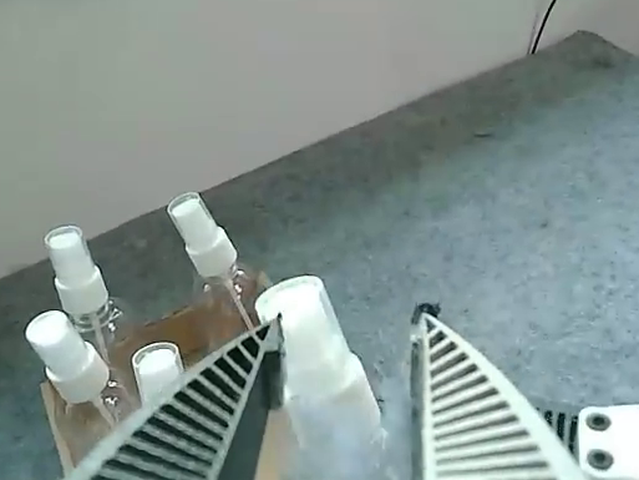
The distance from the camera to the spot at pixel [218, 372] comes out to 4 in.
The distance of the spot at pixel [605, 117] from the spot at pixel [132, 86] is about 17 in.
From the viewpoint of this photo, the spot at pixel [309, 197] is 20 in away.
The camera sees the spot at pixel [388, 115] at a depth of 24 in.
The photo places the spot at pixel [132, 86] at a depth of 17 in.
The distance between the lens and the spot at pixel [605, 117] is 22 in.
